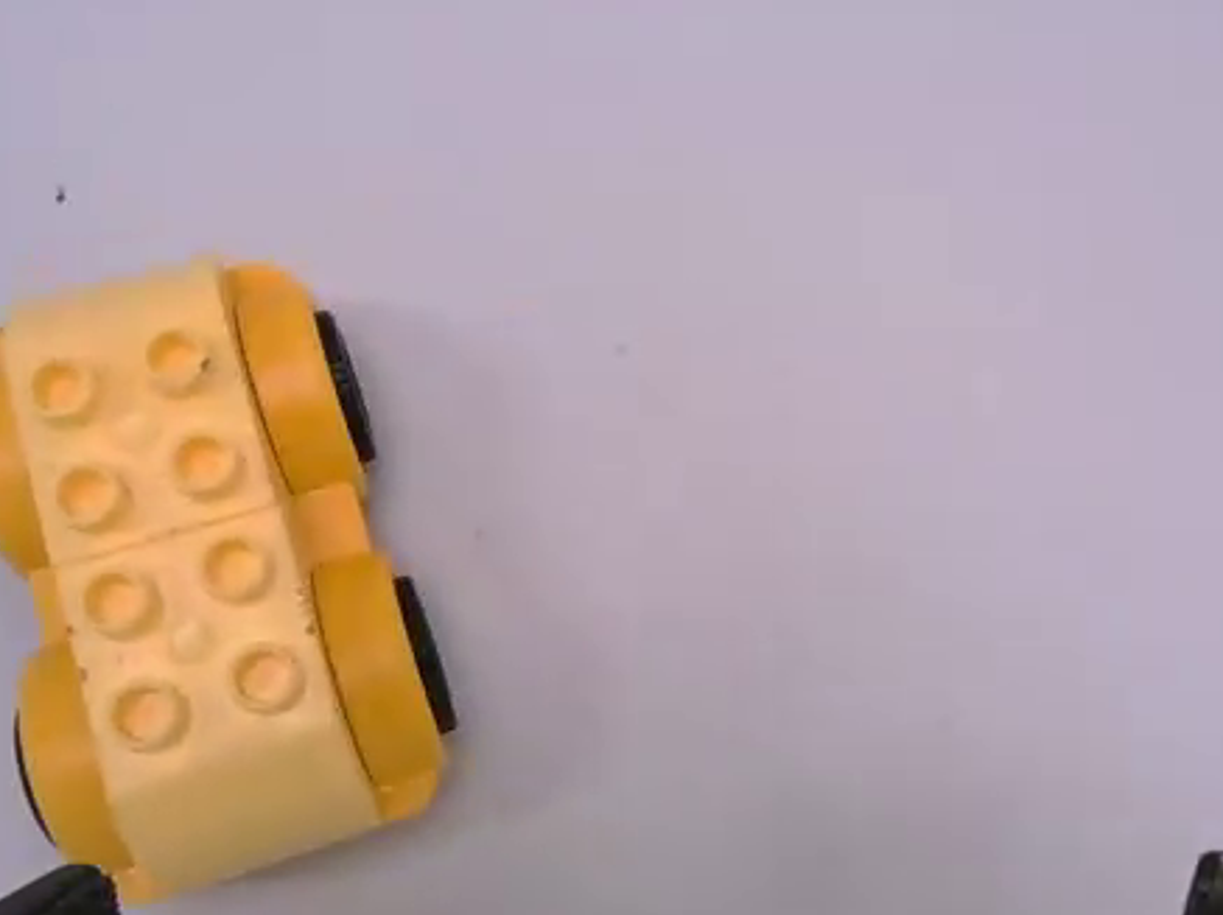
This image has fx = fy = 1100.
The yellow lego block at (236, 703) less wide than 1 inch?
no
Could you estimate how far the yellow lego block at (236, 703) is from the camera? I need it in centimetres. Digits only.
14.9
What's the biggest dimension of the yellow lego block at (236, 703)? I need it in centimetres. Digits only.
8.7
